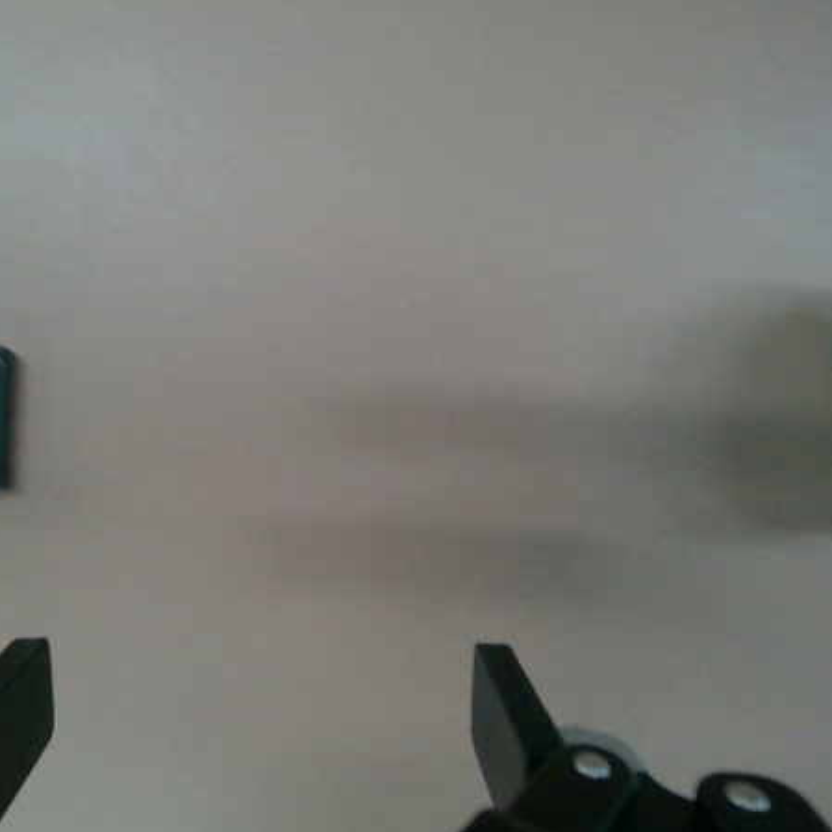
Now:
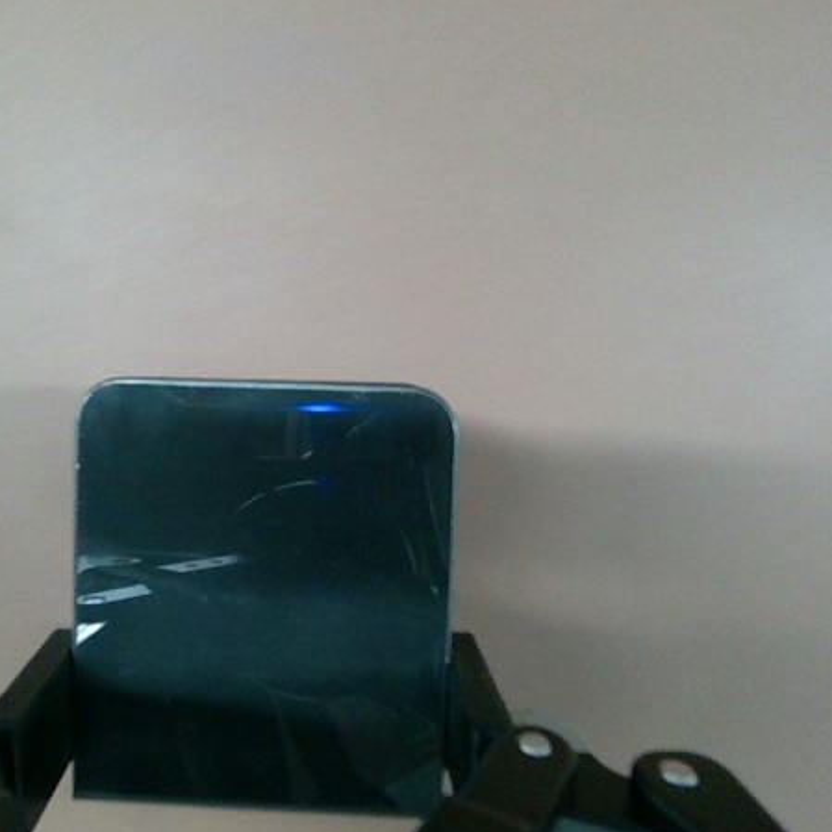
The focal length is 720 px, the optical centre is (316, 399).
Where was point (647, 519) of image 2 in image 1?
[268, 320]
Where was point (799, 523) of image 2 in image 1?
[349, 322]
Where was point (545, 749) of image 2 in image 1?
on the gripper
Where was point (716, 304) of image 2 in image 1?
[299, 205]
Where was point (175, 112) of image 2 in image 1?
[15, 112]
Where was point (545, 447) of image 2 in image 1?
[213, 283]
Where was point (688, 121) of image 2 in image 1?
[279, 106]
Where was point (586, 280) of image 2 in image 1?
[229, 194]
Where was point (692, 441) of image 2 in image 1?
[290, 279]
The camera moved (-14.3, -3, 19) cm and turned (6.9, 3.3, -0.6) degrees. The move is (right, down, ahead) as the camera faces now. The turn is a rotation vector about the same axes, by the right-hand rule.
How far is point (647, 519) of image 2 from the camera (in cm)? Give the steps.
In image 1: (268, 320)
Lens distortion: small
With the camera's turn undone = (268, 320) rotated by (-6.9, -3.3, 0.6) degrees = (227, 406)
Disparity in x = 227 − 647 = -420 px
Pixels from centre = 227 − 316 = -89 px
Depth = (focal length × move right − pixels from centre × move ahead) / disparity = (720 × (-14.3) − (-89) × 19) / (-420) = (-10296 − (-1691)) / (-420) = -8605 / (-420) = 20.5 cm
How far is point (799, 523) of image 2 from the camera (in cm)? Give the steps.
In image 1: (349, 322)
Lens distortion: small
With the camera's turn undone = (349, 322) rotated by (-6.9, -3.3, 0.6) degrees = (308, 409)
Disparity in x = 308 − 799 = -491 px
Pixels from centre = 308 − 316 = -8 px
Depth = (focal length × move right − pixels from centre × move ahead) / disparity = (720 × (-14.3) − (-8) × 19) / (-491) = (-10296 − (-152)) / (-491) = -10144 / (-491) = 20.7 cm
